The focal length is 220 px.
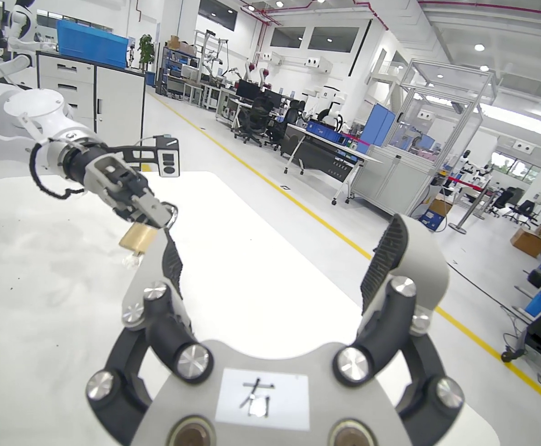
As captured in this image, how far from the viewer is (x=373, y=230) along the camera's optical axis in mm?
2774

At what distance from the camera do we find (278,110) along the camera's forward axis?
566.9 cm

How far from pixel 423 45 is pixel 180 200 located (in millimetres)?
6562

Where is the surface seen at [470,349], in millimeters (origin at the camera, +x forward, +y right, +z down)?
(1481, 1416, 892)

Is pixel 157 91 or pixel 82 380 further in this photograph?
pixel 157 91

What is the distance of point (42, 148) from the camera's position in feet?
0.874

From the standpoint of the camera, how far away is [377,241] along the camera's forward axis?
2547mm

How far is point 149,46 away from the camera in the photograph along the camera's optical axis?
4.976 meters

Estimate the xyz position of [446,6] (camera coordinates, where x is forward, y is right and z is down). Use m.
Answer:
(3.497, 3.227, -3.950)

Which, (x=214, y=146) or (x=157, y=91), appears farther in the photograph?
(x=157, y=91)

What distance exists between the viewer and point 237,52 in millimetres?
6320

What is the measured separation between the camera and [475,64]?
15.754 ft

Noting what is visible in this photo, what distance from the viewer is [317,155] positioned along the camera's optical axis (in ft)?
12.371

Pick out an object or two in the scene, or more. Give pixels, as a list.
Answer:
- key [131,261]

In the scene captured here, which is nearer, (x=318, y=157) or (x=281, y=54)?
(x=318, y=157)

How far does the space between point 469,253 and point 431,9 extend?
4498 millimetres

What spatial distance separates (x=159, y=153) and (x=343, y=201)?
11.102ft

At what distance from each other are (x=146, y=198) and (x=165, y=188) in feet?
1.357
